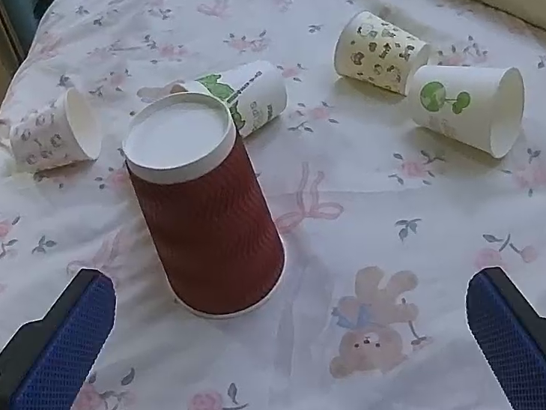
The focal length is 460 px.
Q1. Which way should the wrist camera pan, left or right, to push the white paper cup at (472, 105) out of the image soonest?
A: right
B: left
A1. B

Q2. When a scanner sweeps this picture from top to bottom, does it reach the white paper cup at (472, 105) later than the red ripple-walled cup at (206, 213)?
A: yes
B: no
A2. B

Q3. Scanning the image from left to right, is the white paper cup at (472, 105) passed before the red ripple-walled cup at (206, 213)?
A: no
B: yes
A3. A

